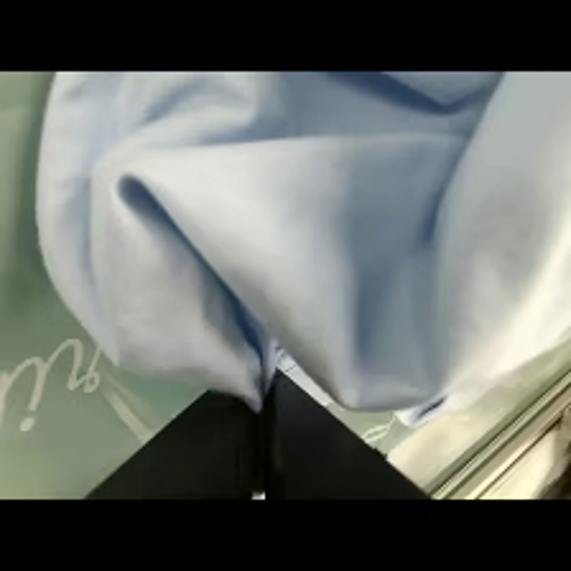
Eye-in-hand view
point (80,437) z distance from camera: 7 inches
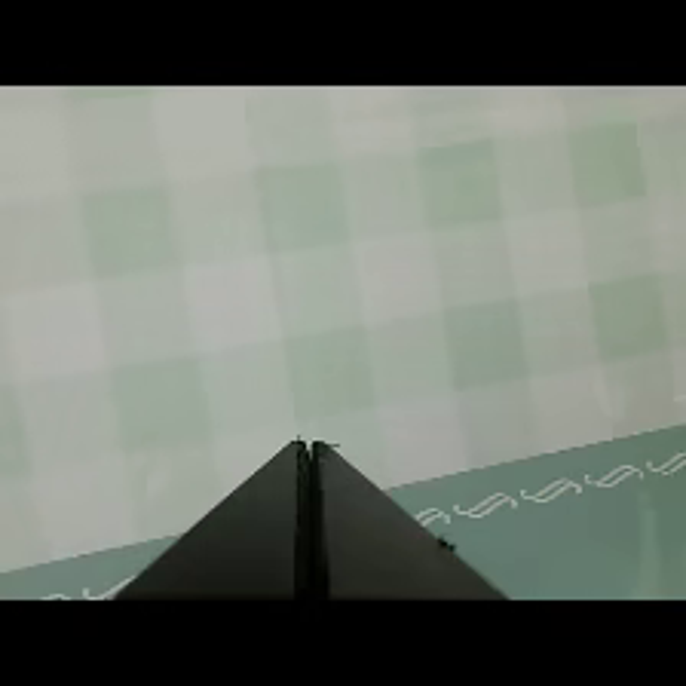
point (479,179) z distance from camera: 14 inches
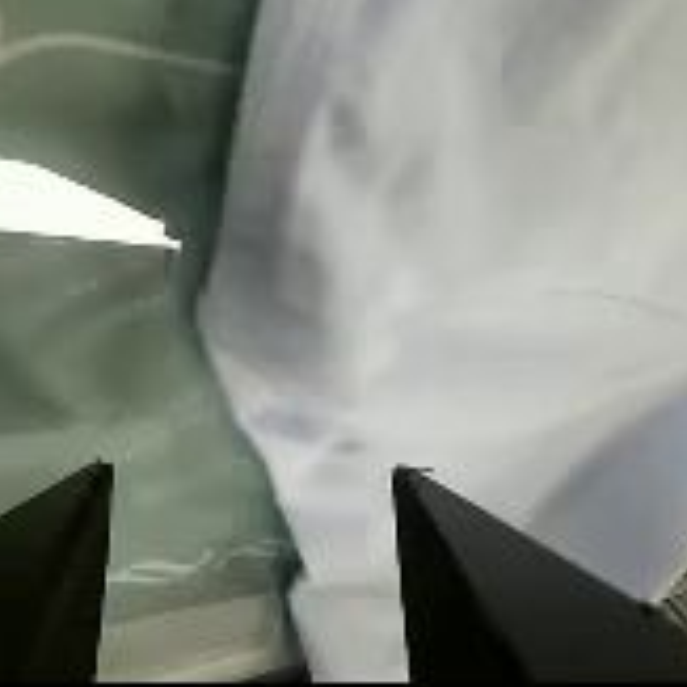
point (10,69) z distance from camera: 5 inches
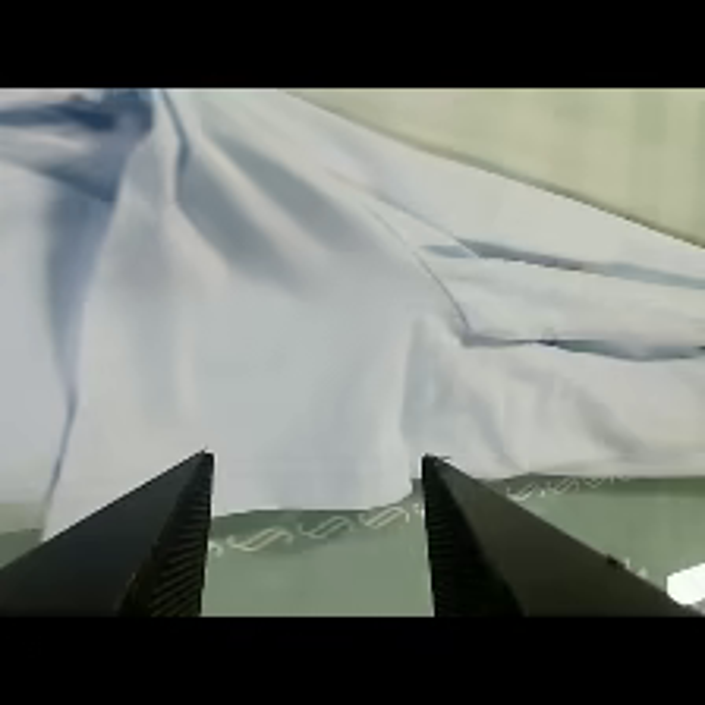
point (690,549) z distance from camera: 21 inches
